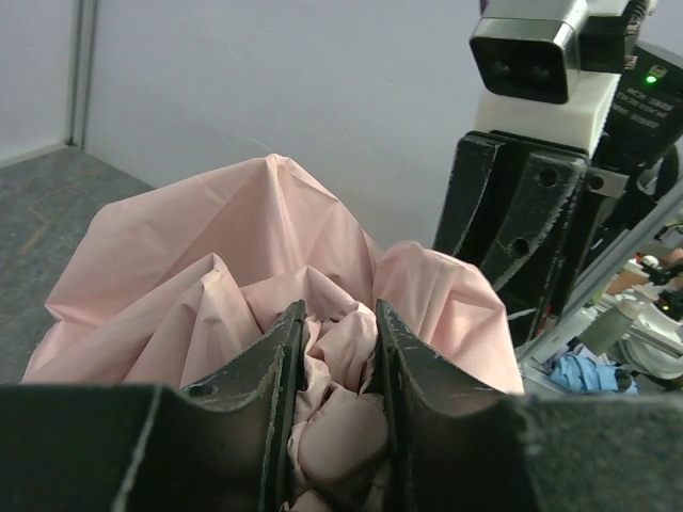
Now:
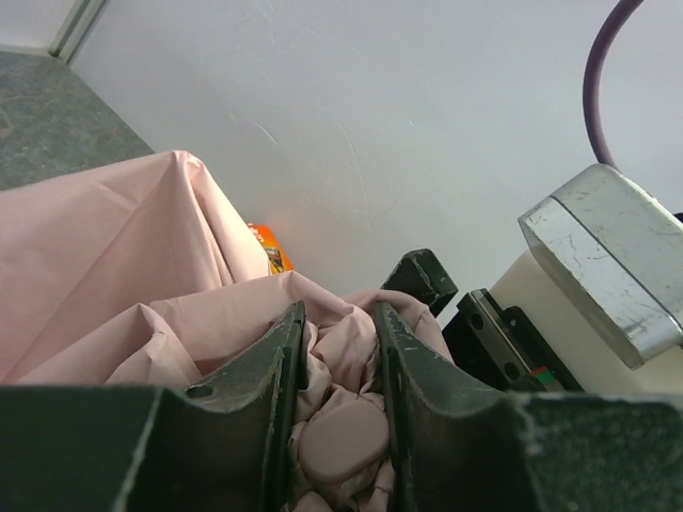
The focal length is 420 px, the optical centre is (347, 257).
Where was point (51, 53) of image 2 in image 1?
[67, 143]
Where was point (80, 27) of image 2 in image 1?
[79, 112]
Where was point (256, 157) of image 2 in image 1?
hidden
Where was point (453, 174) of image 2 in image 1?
[449, 120]
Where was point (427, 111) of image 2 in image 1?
[401, 67]
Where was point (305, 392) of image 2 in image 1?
moved
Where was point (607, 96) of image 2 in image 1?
out of view
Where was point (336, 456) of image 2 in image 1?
moved
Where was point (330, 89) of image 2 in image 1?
[301, 82]
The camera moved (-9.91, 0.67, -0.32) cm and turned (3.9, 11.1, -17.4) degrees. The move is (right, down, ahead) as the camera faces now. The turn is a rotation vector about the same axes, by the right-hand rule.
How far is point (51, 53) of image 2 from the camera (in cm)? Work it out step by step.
Same point in image 1: (67, 143)
Lens distortion: small
With the camera's turn undone = (67, 143) rotated by (-3.9, -11.1, 17.4) degrees = (-6, 56)
Disparity in x = -6 - 51 = -57 px
Pixels from centre = -6 - 347 = -353 px
Depth = (focal length * move right - pixels from centre * move ahead) / disparity = (420 * (-9.91) - (-353) * (-0.32)) / (-57) = (-4162.2 - 112.96) / (-57) = -4275.16 / (-57) = 75.0 cm
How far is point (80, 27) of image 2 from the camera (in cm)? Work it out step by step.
Same point in image 1: (79, 112)
Lens distortion: small
With the camera's turn undone = (79, 112) rotated by (-3.9, -11.1, 17.4) degrees = (21, 30)
Disparity in x = 21 - 80 = -59 px
Pixels from centre = 21 - 347 = -326 px
Depth = (focal length * move right - pixels from centre * move ahead) / disparity = (420 * (-9.91) - (-326) * (-0.32)) / (-59) = (-4162.2 - 104.32) / (-59) = -4266.52 / (-59) = 72.3 cm
